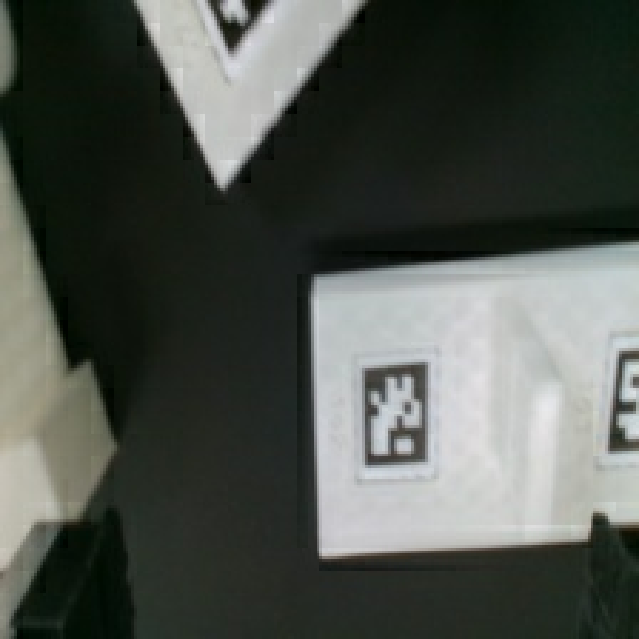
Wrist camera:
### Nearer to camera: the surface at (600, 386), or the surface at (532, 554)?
surface at (600, 386)

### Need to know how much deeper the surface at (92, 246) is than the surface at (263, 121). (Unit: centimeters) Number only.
2.1

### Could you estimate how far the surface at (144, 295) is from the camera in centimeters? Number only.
15.2

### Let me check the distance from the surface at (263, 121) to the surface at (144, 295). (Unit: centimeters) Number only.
5.7

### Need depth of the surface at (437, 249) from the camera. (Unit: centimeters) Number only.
14.6

